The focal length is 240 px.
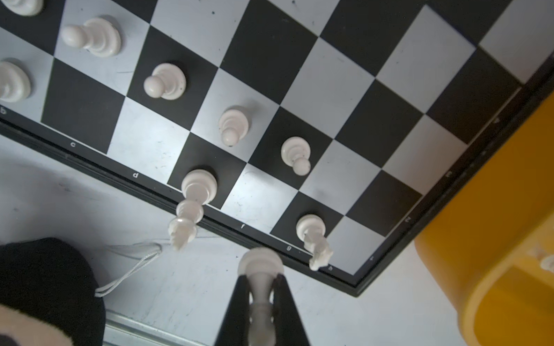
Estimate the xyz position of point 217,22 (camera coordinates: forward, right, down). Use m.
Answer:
(0.103, -0.028, -0.066)

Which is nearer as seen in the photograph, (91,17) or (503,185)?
(91,17)

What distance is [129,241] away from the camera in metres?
0.174

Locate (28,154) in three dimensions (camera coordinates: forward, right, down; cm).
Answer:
(13.9, -16.2, -1.1)

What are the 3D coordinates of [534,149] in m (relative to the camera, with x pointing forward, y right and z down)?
(0.129, 0.129, -0.012)

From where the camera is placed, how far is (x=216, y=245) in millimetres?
183

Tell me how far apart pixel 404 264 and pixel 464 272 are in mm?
76

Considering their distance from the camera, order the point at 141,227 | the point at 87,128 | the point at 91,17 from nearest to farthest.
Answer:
the point at 91,17 → the point at 87,128 → the point at 141,227

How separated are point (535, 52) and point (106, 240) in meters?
0.285

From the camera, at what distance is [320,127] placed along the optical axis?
13.0 centimetres

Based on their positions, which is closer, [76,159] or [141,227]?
[76,159]

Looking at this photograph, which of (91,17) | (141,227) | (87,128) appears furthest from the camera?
(141,227)

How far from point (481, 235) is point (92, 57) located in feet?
0.700

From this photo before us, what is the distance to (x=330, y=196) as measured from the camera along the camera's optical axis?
14.9 centimetres

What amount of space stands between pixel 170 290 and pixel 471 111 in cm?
24.1

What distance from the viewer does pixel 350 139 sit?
0.441 feet

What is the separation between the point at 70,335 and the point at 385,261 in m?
0.203

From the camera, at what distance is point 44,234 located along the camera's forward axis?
0.540 ft

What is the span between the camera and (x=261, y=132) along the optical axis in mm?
127

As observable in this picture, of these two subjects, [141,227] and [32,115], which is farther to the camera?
[141,227]

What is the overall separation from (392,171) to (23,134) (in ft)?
0.680

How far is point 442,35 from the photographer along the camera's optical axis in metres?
0.117

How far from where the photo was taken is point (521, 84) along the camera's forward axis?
0.432ft
